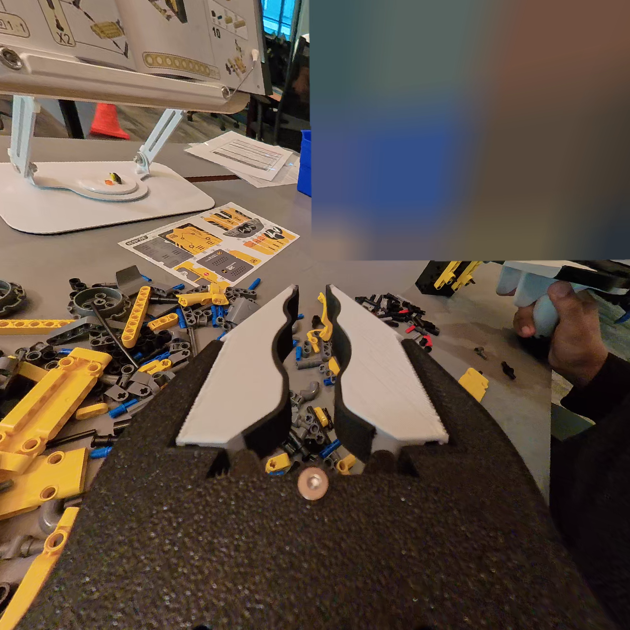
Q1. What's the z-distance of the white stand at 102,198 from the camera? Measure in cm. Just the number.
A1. 32.0

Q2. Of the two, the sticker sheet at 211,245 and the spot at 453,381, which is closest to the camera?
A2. spot at 453,381

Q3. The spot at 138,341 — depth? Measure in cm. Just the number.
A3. 20.0

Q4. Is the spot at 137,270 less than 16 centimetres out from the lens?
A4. No

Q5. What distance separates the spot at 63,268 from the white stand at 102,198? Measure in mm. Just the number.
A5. 131

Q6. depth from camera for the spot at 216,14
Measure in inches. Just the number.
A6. 11.1

